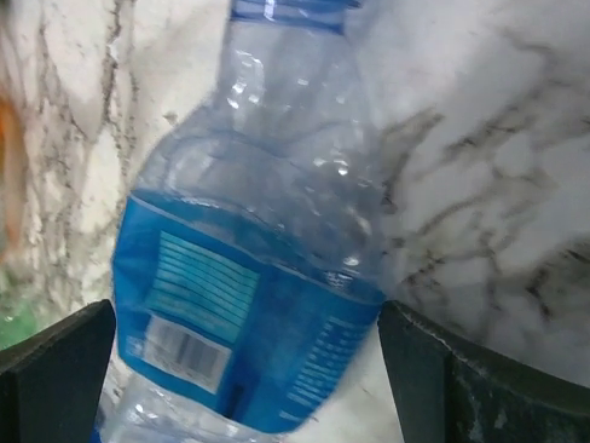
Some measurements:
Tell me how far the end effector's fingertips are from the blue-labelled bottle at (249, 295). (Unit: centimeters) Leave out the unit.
2.4
